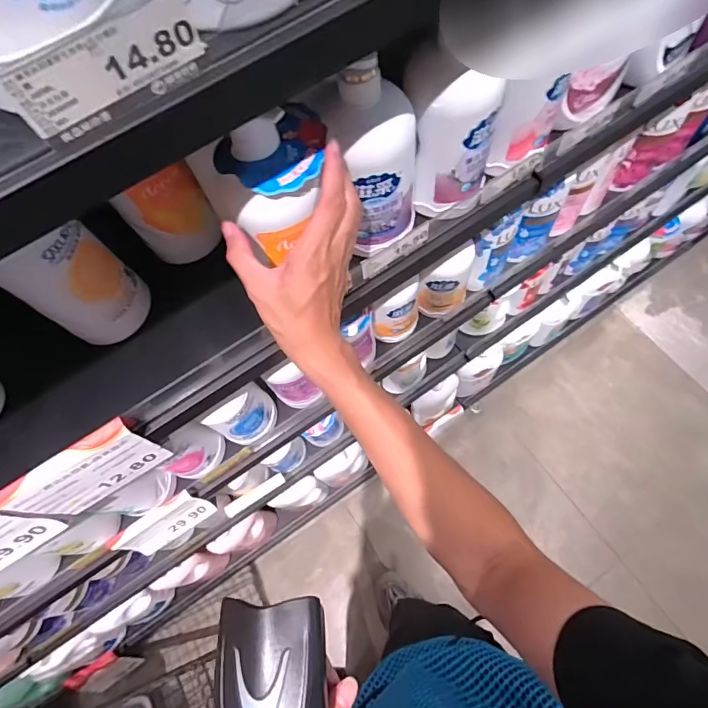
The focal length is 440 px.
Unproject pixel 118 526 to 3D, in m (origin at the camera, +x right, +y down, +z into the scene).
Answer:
(-0.392, 0.287, 0.736)

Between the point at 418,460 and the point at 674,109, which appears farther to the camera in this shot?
the point at 674,109

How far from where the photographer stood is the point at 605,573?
136.5cm

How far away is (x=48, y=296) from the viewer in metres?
0.41

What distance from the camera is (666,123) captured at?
75.5 centimetres

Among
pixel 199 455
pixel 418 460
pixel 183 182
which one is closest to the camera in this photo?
pixel 418 460

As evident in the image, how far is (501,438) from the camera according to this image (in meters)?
1.52

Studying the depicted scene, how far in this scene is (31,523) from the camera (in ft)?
1.56

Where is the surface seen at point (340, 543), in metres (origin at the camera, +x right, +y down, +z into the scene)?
(-0.044, 0.621, 1.457)

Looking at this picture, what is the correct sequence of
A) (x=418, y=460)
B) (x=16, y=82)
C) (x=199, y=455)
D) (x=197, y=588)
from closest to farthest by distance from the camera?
(x=16, y=82)
(x=418, y=460)
(x=199, y=455)
(x=197, y=588)

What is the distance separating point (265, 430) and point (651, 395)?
1.47 meters

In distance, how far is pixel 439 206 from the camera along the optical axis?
518 millimetres

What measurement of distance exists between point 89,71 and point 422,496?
0.35m

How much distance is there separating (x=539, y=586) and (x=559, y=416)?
1375 mm

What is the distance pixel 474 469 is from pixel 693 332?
1014mm

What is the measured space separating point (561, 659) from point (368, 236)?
39.4cm

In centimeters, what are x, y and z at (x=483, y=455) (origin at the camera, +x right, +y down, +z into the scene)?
(44.1, 34.3, 150.5)

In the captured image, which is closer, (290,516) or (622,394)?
(290,516)

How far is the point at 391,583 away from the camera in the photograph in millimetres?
1341

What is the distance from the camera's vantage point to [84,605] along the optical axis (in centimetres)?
95.8

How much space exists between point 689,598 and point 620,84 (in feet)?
4.95

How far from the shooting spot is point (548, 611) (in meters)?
0.30

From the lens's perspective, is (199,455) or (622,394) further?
(622,394)
